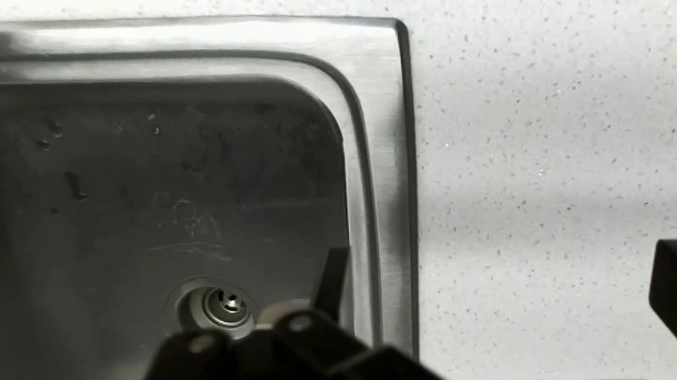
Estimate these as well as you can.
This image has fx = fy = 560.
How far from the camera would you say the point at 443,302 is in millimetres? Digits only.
413
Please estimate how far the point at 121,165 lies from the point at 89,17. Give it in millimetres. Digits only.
207
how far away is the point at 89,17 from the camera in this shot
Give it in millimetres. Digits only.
386
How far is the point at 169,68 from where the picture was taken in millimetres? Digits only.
389
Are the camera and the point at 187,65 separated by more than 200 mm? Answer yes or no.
yes
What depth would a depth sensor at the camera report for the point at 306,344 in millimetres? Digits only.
106
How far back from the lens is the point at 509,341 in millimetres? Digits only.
416
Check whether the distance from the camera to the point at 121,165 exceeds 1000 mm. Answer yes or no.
no
